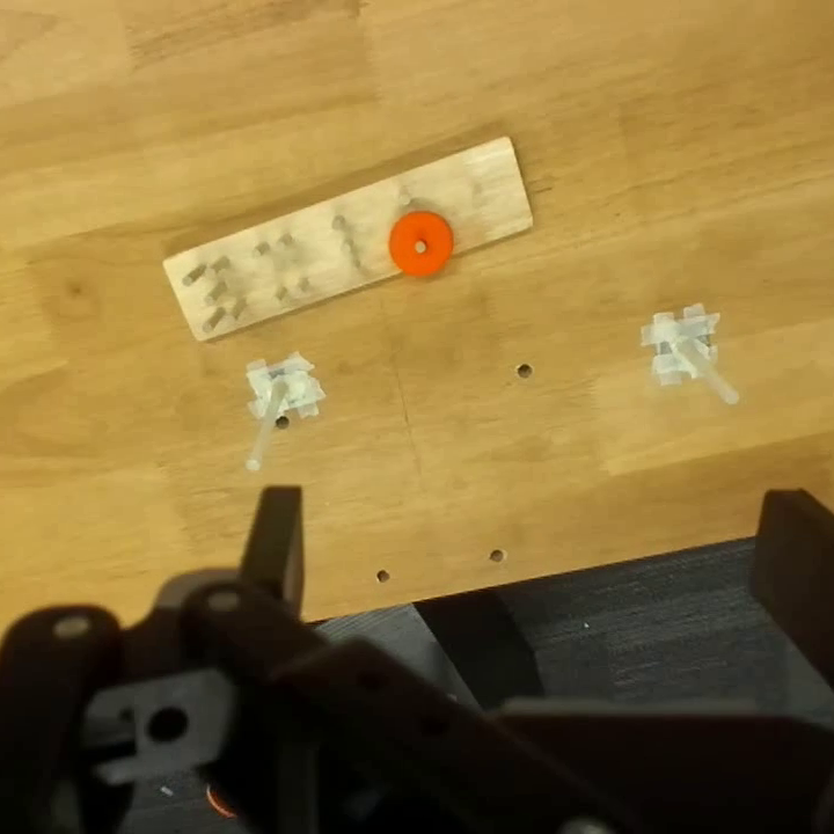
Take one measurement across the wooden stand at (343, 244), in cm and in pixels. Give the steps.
Physical span ≈ 21.6 cm
Endpoints: (178, 304), (523, 180)
Apparent span = √((523 - 178)² + (304 - 180)²) = 367 px
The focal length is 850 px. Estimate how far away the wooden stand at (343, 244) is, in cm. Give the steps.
Distance = focal length × physical span / apparent span = 850 × 21.6 / 367 = 50.0 cm
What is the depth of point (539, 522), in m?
0.583
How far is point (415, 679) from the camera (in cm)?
9.3
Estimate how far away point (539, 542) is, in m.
0.588
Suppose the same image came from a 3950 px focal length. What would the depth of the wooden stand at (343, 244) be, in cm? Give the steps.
Distance = focal length × physical span / apparent span = 3950 × 21.6 / 367 = 232.5 cm
